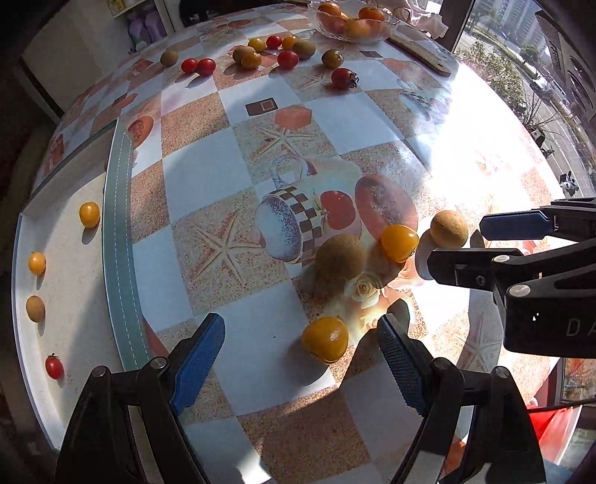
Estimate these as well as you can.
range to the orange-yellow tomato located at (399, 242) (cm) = 12
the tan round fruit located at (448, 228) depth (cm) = 11
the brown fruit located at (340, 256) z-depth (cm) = 11
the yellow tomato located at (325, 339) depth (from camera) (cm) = 10
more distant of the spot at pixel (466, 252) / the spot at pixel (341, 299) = spot at pixel (341, 299)
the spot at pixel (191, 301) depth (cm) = 13
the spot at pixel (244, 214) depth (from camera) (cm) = 14
